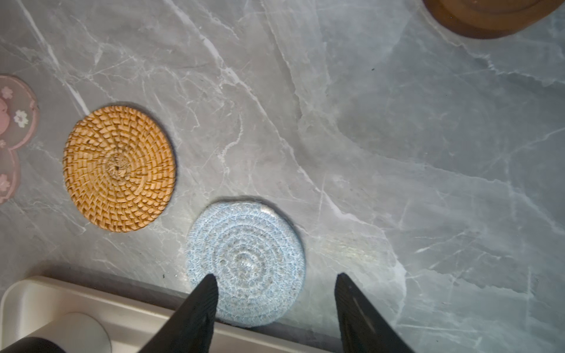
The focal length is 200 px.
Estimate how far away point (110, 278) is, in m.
0.193
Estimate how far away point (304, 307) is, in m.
0.176
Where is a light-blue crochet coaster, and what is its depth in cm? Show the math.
Position in the image: (244, 245)
Edge pixels: (244, 201), (247, 326)
Span in pixels = sqrt((247 - 244)**2 + (326 - 201)**2) = 125 px
Physical span ~ 10.8 cm
Distance = focal length * physical span / span in pixels = 200 * 10.8 / 125 = 17.3 cm
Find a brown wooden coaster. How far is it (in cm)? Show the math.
Position in the image: (118, 159)
Edge pixels: (85, 117), (153, 220)
Span in pixels = sqrt((153 - 85)**2 + (220 - 117)**2) = 123 px
Physical span ~ 10.7 cm
Distance = focal length * physical span / span in pixels = 200 * 10.7 / 123 = 17.4 cm
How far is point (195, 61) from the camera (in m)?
0.173
